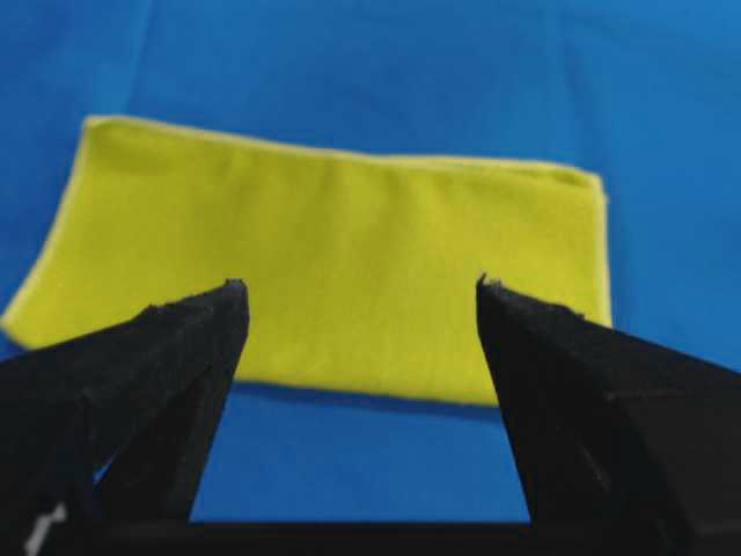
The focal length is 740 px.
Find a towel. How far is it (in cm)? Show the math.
Pixel: (337, 266)
Edge pixels: (49, 235), (609, 295)
Span in pixels = √((609 − 49)² + (295 − 235)²) = 563 px
True span ≈ 28.3 cm
Depth = focal length × true span / span in pixels = 740 × 28.3 / 563 = 37.2 cm
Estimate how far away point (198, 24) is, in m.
0.442
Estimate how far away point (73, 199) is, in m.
0.385
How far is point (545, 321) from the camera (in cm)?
11.5
